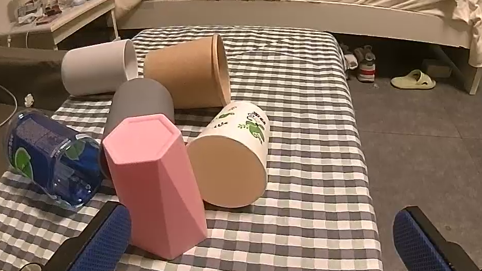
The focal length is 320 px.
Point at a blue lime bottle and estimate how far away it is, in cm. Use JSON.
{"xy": [54, 160], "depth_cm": 21.1}
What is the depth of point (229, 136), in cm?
22.5
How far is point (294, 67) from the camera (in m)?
0.47
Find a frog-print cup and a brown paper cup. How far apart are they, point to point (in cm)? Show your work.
Frog-print cup: pixel (233, 154), depth ≈ 22.9 cm
Brown paper cup: pixel (187, 75), depth ≈ 32.4 cm
Difference across the image ≈ 9.1 cm
Depth difference = 32.4 − 22.9 = 9.5 cm
Total distance = √(difference across the image² + depth difference²) = √(9.1² + 9.5²) = 13.2 cm
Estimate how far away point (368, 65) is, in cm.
142.4
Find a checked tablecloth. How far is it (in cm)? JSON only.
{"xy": [264, 262], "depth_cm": 21.3}
